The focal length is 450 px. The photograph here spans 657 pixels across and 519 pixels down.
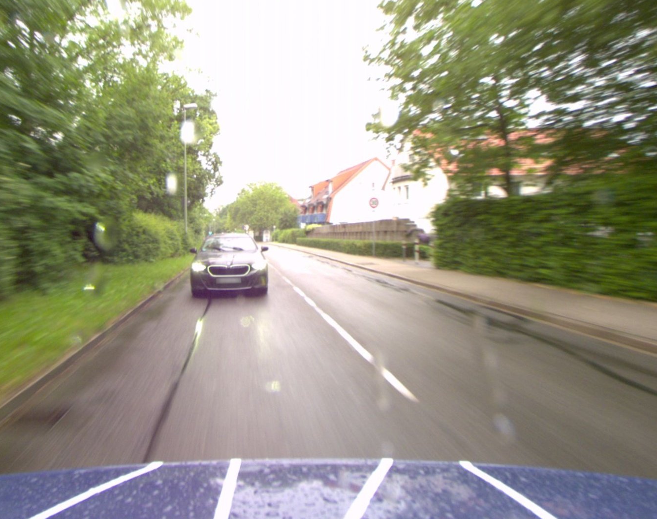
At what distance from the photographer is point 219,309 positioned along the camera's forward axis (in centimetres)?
956

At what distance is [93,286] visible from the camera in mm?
9883

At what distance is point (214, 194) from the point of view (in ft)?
121

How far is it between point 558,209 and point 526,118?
5966 millimetres

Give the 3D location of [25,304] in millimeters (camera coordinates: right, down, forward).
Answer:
(-5366, 818, 7024)

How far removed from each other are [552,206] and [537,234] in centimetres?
87

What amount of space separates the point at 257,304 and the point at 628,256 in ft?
23.7

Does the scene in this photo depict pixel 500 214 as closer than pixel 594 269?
No

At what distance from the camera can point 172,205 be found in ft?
96.5

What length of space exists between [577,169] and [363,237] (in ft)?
51.4

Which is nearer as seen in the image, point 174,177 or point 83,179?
point 83,179

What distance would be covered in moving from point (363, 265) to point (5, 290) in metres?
16.2

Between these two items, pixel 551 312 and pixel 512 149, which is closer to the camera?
pixel 551 312

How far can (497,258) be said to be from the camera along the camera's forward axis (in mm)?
13715

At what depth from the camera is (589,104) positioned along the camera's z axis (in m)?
14.9

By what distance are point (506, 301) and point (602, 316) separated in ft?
6.27

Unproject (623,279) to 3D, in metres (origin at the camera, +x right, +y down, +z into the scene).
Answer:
(5.30, 0.34, 9.78)

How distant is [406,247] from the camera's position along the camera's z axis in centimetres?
2139

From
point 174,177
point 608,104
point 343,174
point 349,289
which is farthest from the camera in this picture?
point 343,174

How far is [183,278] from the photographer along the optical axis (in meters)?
15.2

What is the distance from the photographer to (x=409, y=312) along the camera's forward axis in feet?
31.9

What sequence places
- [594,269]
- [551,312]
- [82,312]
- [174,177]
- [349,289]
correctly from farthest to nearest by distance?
[174,177] → [349,289] → [594,269] → [551,312] → [82,312]

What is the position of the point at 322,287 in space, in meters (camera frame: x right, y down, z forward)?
(-0.34, 0.80, 13.50)
